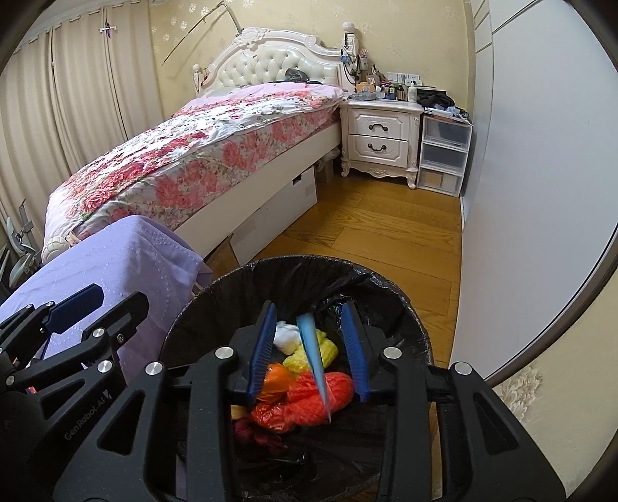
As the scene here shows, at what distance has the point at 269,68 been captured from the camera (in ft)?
5.337

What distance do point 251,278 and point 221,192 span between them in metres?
0.598

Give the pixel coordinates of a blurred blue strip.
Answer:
(315,363)

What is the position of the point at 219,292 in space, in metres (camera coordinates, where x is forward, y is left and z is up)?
(0.273, 0.110, -0.053)

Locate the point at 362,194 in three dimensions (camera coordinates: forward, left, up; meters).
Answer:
(1.466, -0.337, 0.352)

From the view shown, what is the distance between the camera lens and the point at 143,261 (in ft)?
0.795

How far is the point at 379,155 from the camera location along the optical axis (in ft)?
4.671

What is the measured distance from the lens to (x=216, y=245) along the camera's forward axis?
2.756ft

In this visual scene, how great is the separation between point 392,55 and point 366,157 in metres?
0.880

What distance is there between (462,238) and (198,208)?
1.208m

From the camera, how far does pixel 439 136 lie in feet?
3.952

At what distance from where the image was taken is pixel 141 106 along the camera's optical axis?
196.5cm

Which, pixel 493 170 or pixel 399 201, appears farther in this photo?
pixel 399 201

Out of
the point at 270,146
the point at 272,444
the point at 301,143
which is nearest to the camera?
the point at 272,444

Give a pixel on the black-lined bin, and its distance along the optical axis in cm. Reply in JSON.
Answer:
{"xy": [294, 270], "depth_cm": 29.5}

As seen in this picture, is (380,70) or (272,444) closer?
(272,444)

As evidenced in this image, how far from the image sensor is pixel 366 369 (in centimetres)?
7.0

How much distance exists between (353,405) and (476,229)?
90.5cm

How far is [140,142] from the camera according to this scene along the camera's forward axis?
98.8cm
